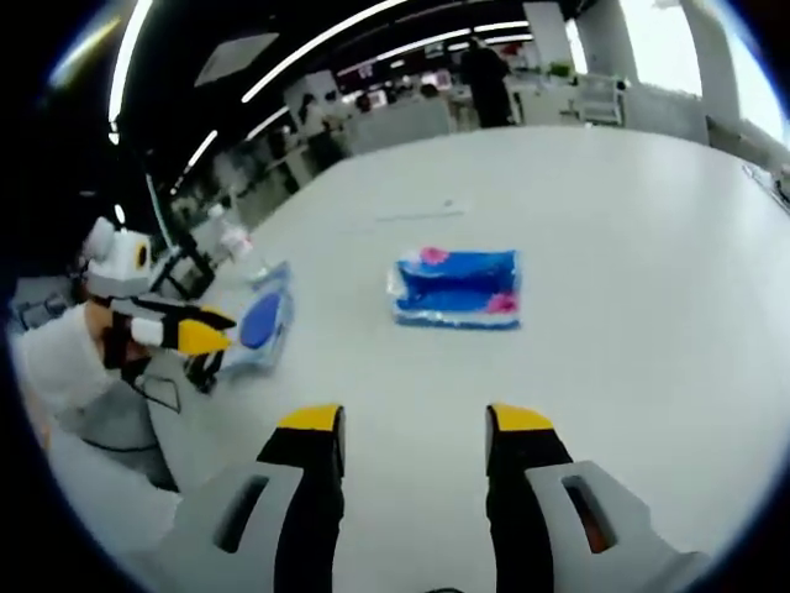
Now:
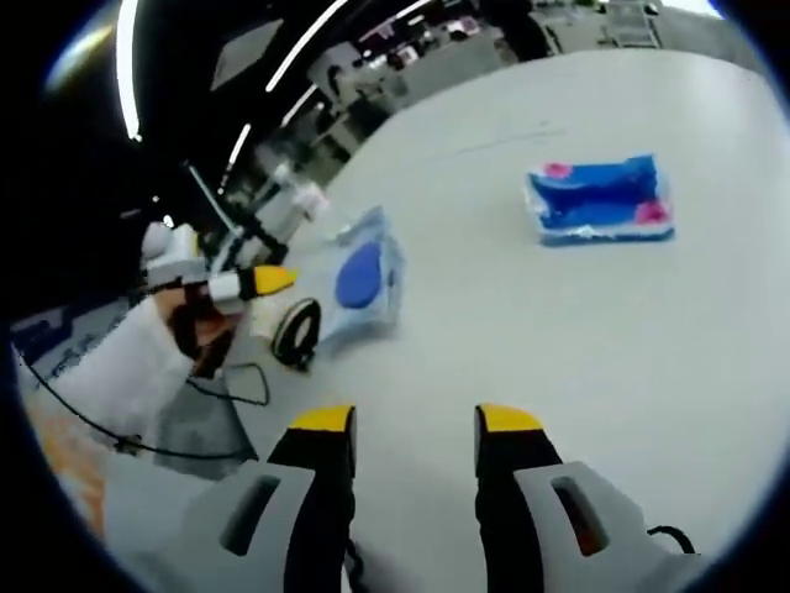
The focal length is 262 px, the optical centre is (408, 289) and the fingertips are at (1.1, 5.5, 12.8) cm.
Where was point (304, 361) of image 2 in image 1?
[207, 384]
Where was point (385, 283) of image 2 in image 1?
[275, 332]
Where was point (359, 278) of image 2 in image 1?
[258, 323]
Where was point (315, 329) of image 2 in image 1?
[219, 358]
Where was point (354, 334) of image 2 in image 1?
[243, 369]
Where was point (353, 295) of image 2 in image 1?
[250, 337]
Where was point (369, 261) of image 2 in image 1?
[269, 310]
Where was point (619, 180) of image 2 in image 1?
[476, 274]
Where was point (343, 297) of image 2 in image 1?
[244, 336]
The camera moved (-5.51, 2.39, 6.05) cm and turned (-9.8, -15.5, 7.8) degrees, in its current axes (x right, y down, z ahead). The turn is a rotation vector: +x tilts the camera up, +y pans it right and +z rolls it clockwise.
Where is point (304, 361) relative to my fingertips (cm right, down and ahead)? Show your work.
Match in image 1: (207, 384)
Lens distortion: too large to triangulate
Depth by eye ≈ 31.5 cm
Right of the camera ≈ -13.7 cm
Down from the camera ≈ 9.4 cm
From the fingertips = (right, down, depth) − fingertips = (-13.7, 9.4, 31.5) − (1.1, 5.5, 12.8) = (-14.8, 3.9, 18.7) cm
Between the fingers? no
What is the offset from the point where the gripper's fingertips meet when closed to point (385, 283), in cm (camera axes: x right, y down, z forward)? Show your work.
Match in image 1: (275, 332)
Lens distortion: too large to triangulate
Depth by eye ≈ 29.0 cm
Right of the camera = (x − centre x) × depth / focal length = (385 − 408) × 29.0 / 262 = -2.5 cm
Down from the camera = (y − centre y) × depth / focal length = (283 − 289) × 29.0 / 262 = -0.7 cm
From the fingertips = (right, down, depth) − fingertips = (-2.5, -0.7, 29.0) − (1.1, 5.5, 12.8) = (-3.6, -6.2, 16.2) cm
Between the fingers? no
